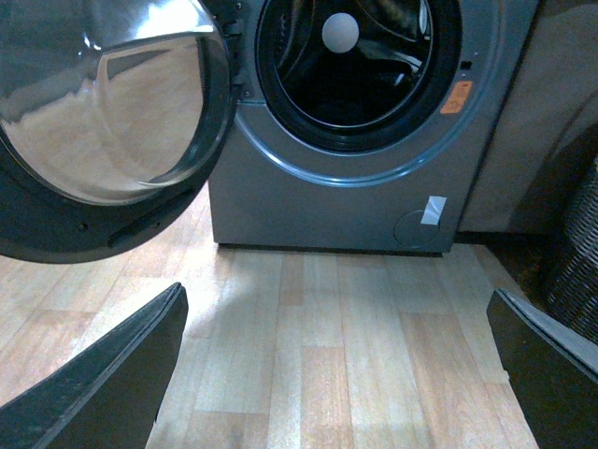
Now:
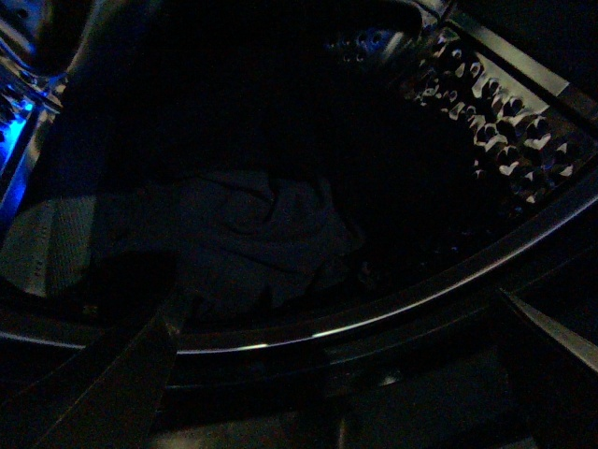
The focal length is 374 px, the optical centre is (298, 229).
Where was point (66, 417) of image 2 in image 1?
on the gripper
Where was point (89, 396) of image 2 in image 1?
on the gripper
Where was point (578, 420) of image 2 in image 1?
on the gripper
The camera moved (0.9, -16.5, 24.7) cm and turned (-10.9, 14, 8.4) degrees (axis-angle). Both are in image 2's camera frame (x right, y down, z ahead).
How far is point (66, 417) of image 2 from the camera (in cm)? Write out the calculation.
Match in image 1: it moves with the camera, so can't triangulate
Depth: about 6.0 cm
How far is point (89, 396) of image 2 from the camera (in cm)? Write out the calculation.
Match in image 1: it moves with the camera, so can't triangulate
Depth: about 6.4 cm
